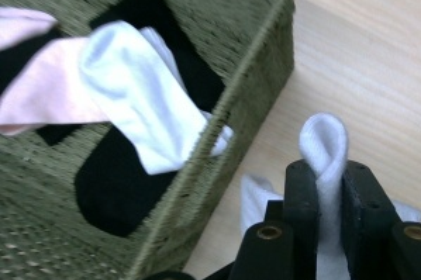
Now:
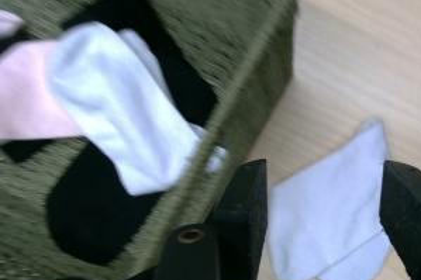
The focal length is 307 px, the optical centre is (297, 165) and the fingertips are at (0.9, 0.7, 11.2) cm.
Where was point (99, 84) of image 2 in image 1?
[123, 75]
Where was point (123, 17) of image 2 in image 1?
[143, 16]
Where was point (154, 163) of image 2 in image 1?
[169, 145]
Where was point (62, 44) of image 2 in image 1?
[91, 40]
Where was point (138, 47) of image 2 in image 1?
[156, 42]
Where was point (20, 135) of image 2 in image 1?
[54, 120]
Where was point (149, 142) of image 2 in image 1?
[166, 127]
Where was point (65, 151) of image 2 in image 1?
[92, 135]
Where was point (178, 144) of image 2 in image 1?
[190, 128]
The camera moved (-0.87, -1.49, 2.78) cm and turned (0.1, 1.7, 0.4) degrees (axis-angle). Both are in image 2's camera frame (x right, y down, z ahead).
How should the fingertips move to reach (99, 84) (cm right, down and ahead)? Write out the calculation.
In image 1: (123, 75)
Lens distortion: small
Without the rotation = (123, 75) rotated by (-0.1, -1.7, -0.4) degrees = (110, 75)
Disparity in x = 110 - 99 = 11 px
Pixels from centre = 110 - 297 = -187 px
Depth = (focal length × move right - pixels from centre × move ahead) / disparity = (307 × (-0.87) - (-187) × 2.78) / 11 = (-267.09 - (-519.86)) / 11 = 252.77 / 11 = 23.0 cm
Right of the camera ≈ -15.0 cm
Down from the camera ≈ -6.1 cm
Offset = (right, down, depth) - fingertips = (-15.0, -6.1, 23.0) - (0.9, 0.7, 11.2) = (-15.9, -6.8, 11.8) cm
Would closing now pinch that exact spot? no
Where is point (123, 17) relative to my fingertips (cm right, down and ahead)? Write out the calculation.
In image 1: (143, 16)
Lens distortion: small
Without the rotation = (143, 16) rotated by (-0.1, -1.7, -0.4) degrees = (131, 15)
Disparity in x = 131 - 123 = 8 px, too small to triangulate
Estimated depth ≈ 25.5 cm
Right of the camera ≈ -14.7 cm
Down from the camera ≈ -12.5 cm
Offset = (right, down, depth) - fingertips = (-14.7, -12.5, 25.5) - (0.9, 0.7, 11.2) = (-15.6, -13.2, 14.3) cm
Would closing now pinch that exact spot? no
